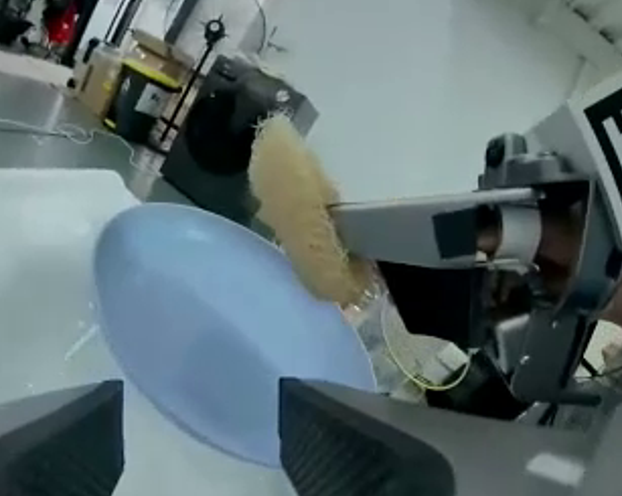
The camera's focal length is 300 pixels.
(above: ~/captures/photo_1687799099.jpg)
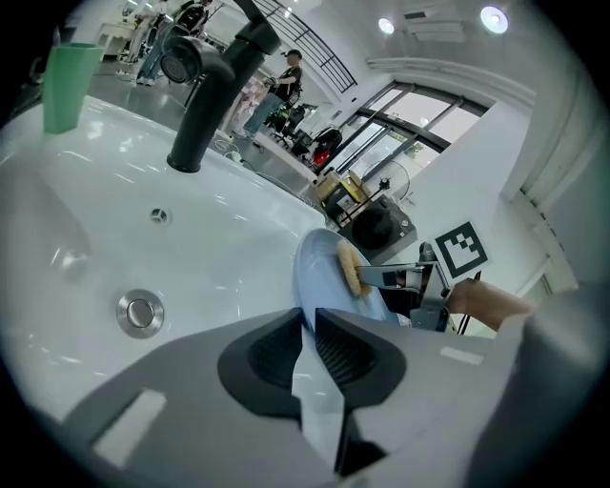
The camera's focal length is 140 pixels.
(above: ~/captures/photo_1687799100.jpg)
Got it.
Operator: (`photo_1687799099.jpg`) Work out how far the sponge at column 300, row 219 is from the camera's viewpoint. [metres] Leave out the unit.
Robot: 0.15
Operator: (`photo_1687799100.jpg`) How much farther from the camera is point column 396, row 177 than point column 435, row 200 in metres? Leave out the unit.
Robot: 0.71
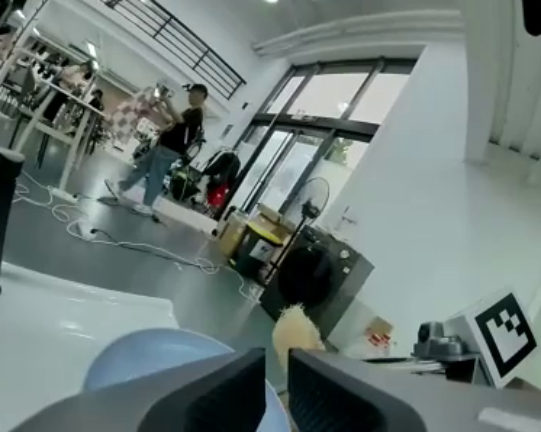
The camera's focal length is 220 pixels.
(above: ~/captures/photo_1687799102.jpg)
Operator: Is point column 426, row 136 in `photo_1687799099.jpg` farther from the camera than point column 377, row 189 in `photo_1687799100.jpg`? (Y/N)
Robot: N
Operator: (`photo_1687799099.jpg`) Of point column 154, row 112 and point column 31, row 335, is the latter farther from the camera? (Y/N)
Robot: N
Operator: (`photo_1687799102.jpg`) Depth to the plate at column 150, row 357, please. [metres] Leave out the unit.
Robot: 0.22
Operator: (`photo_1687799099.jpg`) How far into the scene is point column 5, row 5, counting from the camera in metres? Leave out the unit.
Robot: 1.89
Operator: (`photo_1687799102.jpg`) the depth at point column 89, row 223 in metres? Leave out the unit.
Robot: 1.32
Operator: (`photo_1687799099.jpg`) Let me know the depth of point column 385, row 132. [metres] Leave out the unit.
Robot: 2.16
